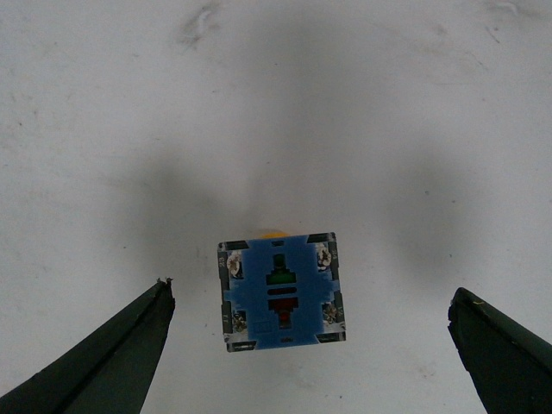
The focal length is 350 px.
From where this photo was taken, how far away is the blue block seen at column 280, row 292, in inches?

3.8 inches.

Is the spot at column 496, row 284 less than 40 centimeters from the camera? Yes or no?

Yes.

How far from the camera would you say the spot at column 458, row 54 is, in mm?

197 millimeters.

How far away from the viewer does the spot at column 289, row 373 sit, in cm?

17.0 centimeters.

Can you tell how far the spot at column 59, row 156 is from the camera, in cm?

18.2 centimeters.

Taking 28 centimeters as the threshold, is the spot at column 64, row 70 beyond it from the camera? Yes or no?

No.

